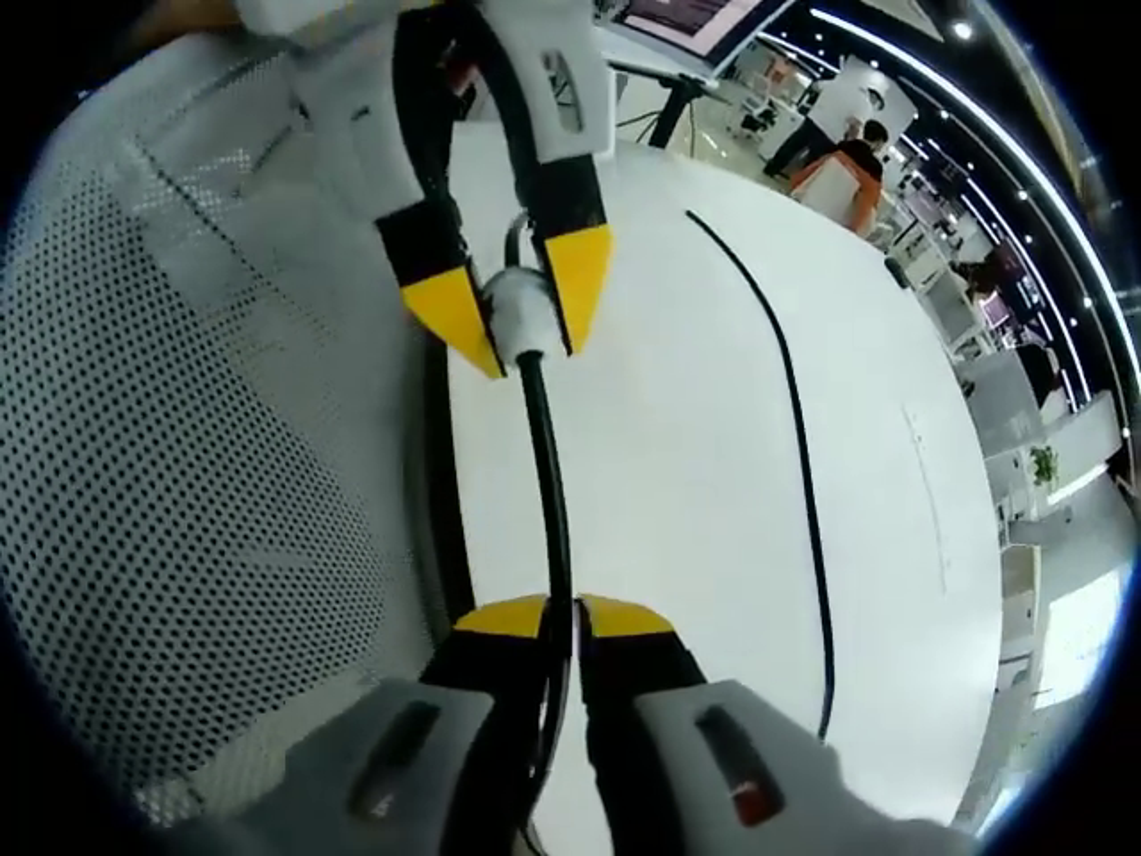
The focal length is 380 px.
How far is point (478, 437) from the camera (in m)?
0.21
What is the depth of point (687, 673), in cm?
6.3
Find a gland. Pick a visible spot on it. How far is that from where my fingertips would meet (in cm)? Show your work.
Where the fingertips would meet: pixel (582, 603), depth ≈ 12.5 cm
Gland: pixel (516, 305), depth ≈ 10.3 cm
Ahead = object depth - fingertip depth = 10.3 - 12.5 = -2.2 cm
Right of the fingertips ≈ -2.0 cm
Down from the fingertips ≈ -9.8 cm
Distance = √(ahead² + right² + down²) = √((-2.2)² + (-2.0)² + (-9.8)²) = 10.2 cm
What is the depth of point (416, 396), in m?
0.22
